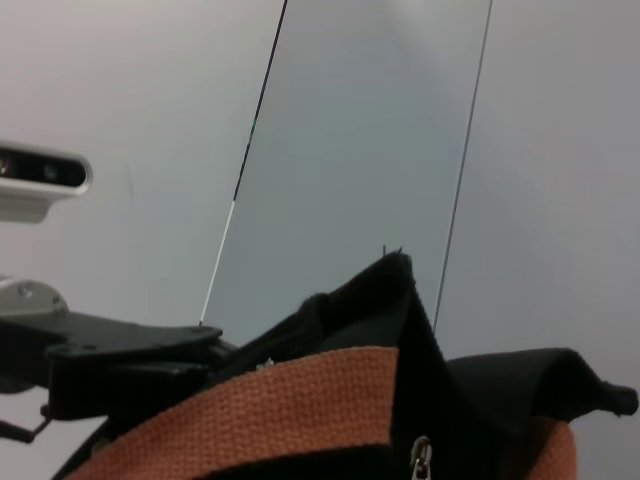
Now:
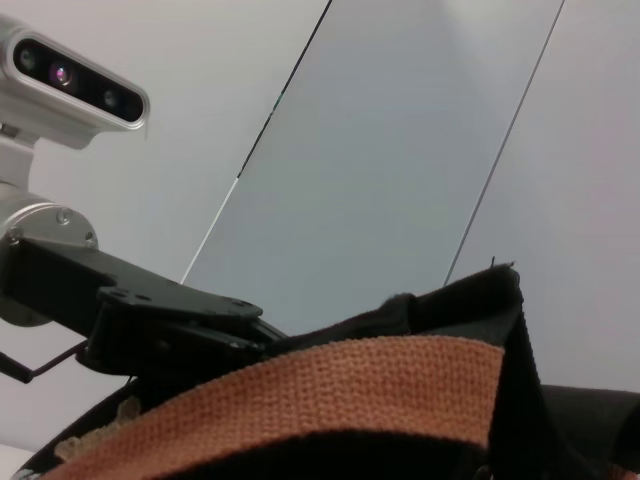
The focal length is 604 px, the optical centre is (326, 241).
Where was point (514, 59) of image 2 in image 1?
[454, 39]
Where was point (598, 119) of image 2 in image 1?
[545, 77]
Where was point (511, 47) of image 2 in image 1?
[449, 28]
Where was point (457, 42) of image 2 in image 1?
[398, 36]
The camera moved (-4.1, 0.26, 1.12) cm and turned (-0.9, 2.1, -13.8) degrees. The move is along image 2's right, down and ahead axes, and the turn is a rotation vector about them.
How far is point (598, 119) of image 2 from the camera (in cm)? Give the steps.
In image 1: (545, 77)
Lens distortion: small
Corrected for the turn = (545, 77) rotated by (0.9, -2.1, 13.8) degrees = (555, 123)
Disparity in x = 555 - 598 = -43 px
Pixels from centre = 555 - 326 = 229 px
Depth = (focal length · move right - pixels from centre · move ahead) / disparity = (604 · (-4.1) - 229 · 1.12) / (-43) = (-2476.4 - 256.48) / (-43) = -2732.88 / (-43) = 63.6 cm
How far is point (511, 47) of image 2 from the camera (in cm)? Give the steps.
In image 1: (449, 28)
Lens distortion: small
Corrected for the turn = (449, 28) rotated by (0.9, -2.1, 13.8) degrees = (475, 52)
Disparity in x = 475 - 511 = -36 px
Pixels from centre = 475 - 326 = 149 px
Depth = (focal length · move right - pixels from centre · move ahead) / disparity = (604 · (-4.1) - 149 · 1.12) / (-36) = (-2476.4 - 166.88) / (-36) = -2643.28 / (-36) = 73.4 cm
